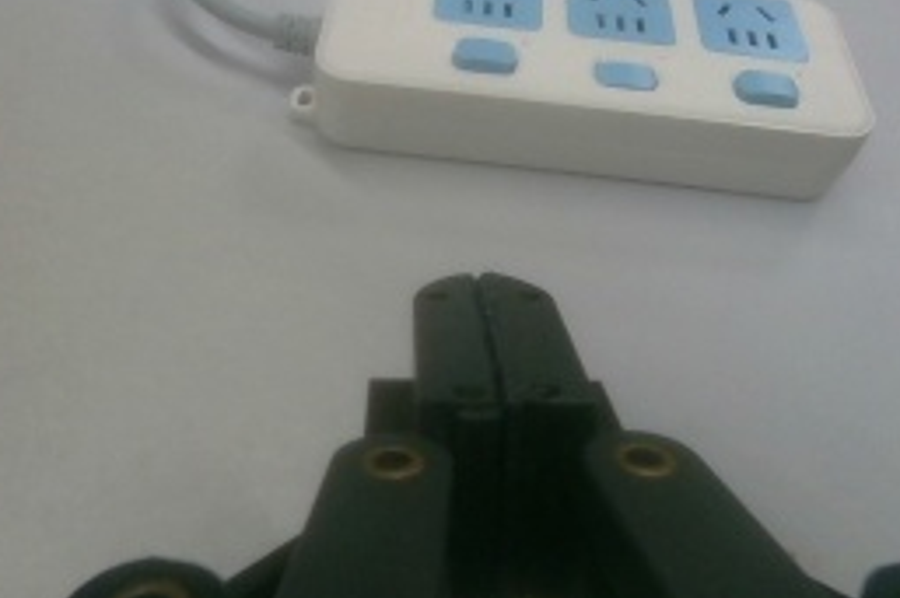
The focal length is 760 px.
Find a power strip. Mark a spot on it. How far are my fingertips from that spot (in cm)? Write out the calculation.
Where the fingertips would meet: pixel (468, 331), depth ≈ 11.2 cm
Power strip: pixel (586, 68), depth ≈ 22.6 cm
Forward = object depth − fingertip depth = 22.6 − 11.2 = 11.4 cm
Right of the fingertips ≈ 4.4 cm
Down from the fingertips ≈ -7.2 cm
Distance = √(forward² + right² + down²) = √(11.4² + 4.4² + (-7.2)²) = 14.2 cm
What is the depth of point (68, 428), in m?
0.181
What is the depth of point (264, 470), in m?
0.178
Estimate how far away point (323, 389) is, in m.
0.192
